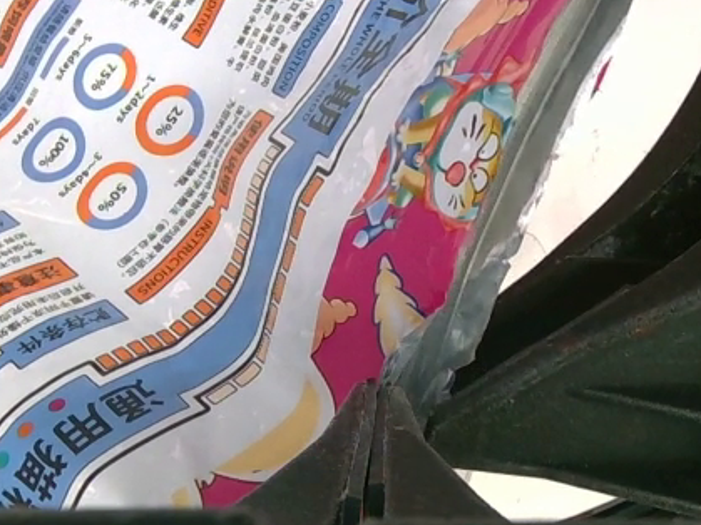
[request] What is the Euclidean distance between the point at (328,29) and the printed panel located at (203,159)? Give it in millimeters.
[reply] The distance is about 55 mm.
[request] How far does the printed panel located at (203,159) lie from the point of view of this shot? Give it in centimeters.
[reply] Somewhere near 21 cm.
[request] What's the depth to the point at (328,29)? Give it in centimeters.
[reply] Somewhere near 19 cm.
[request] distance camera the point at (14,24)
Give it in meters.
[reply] 0.26 m or so.
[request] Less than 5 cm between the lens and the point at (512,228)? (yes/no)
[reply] No.
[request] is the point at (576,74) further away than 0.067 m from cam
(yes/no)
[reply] Yes.
